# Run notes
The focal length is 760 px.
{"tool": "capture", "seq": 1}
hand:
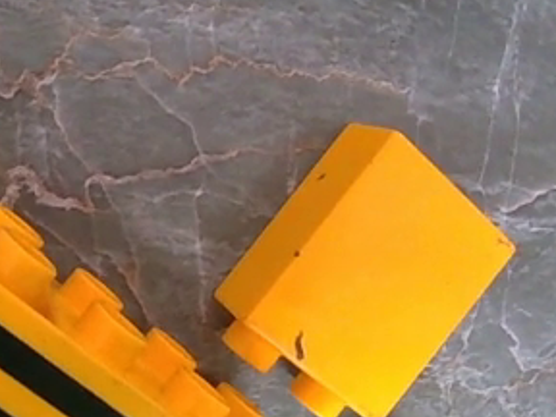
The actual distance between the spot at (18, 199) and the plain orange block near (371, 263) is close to 5.6 cm.
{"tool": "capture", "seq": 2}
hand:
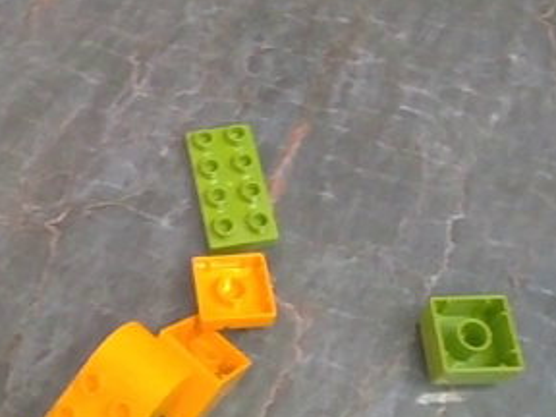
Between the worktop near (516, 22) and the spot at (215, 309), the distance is 24.2 cm.
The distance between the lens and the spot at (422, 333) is 34.4 cm.
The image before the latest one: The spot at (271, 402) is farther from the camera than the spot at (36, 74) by 2.7 cm.
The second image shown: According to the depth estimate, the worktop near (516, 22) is 43.9 cm from the camera.
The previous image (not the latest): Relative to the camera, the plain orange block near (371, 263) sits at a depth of 12.3 cm.
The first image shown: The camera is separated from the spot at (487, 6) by 14.1 cm.
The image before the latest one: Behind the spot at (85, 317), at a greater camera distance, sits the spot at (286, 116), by 3.4 cm.
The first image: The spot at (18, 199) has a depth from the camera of 11.4 cm.
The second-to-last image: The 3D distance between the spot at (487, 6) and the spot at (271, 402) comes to 8.0 cm.
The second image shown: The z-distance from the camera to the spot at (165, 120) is 38.2 cm.
